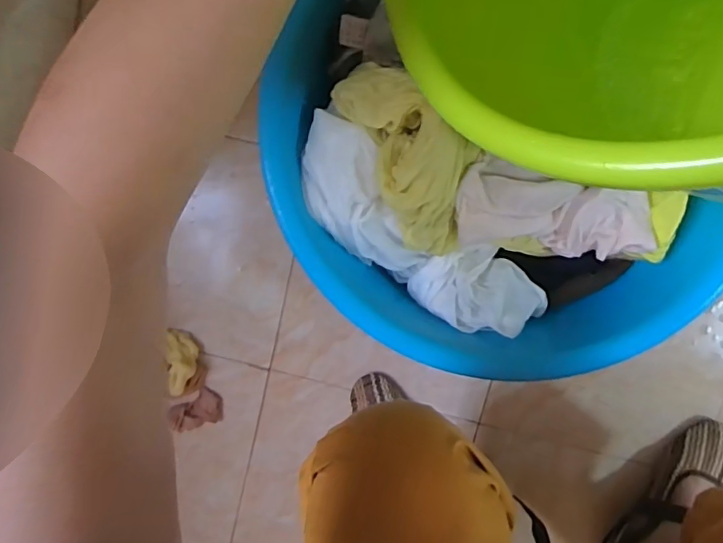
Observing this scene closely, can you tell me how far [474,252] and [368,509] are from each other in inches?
13.15

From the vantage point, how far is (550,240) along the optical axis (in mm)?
525

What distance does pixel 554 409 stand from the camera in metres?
0.687

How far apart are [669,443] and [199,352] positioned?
2.100 feet

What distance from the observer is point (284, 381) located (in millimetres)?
700

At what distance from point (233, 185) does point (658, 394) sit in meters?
0.633

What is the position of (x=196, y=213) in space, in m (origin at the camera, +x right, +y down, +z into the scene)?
(-0.221, -0.078, 0.682)

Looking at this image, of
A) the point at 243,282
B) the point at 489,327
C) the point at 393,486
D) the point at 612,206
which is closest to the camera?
the point at 393,486

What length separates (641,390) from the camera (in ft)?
2.230

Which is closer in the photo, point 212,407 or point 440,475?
point 440,475

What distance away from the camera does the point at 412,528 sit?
0.291 meters

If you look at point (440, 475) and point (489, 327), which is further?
point (489, 327)

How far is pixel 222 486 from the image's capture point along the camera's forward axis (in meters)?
0.733

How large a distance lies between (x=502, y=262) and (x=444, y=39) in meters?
0.236

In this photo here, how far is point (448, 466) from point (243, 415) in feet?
1.534

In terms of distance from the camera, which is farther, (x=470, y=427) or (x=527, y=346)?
(x=470, y=427)

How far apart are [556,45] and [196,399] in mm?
606

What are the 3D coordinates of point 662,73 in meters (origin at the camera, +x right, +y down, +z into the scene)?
(0.263, -0.172, 0.443)

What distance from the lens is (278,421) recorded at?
0.707m

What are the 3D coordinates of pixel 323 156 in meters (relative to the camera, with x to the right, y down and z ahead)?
(-0.039, -0.117, 0.520)

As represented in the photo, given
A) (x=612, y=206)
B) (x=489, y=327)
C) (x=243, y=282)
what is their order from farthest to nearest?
(x=243, y=282), (x=489, y=327), (x=612, y=206)

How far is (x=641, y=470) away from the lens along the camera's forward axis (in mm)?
683

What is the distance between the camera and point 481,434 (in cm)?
70.1
